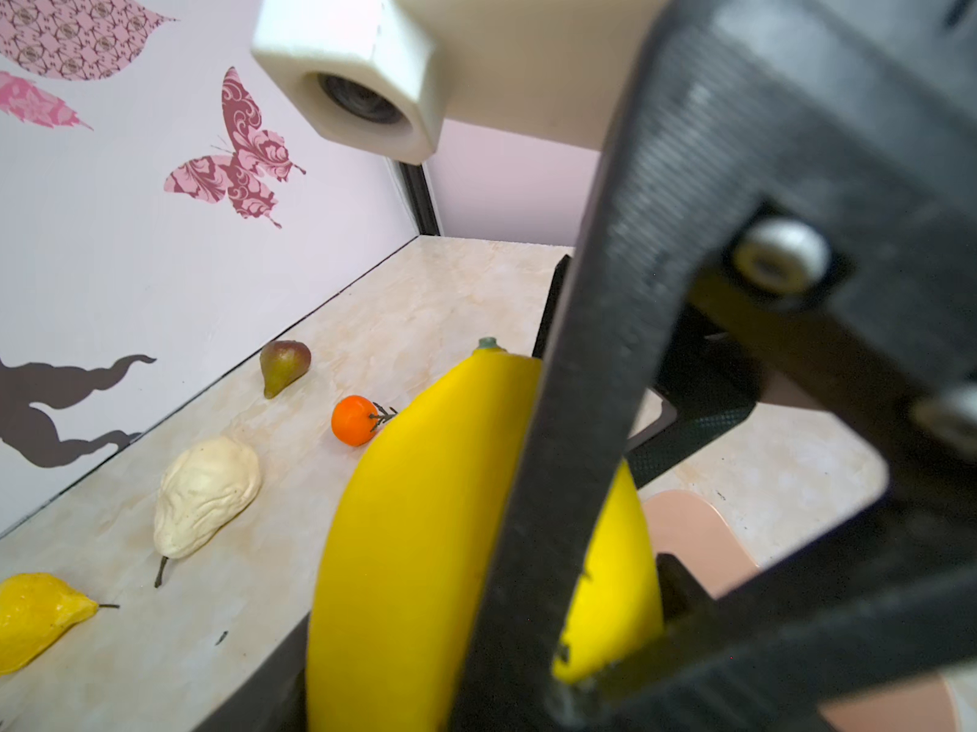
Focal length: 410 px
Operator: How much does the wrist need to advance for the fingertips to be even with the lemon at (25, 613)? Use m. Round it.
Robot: 0.11 metres
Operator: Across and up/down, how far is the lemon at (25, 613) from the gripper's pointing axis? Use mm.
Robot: Left by 320 millimetres / down by 182 millimetres
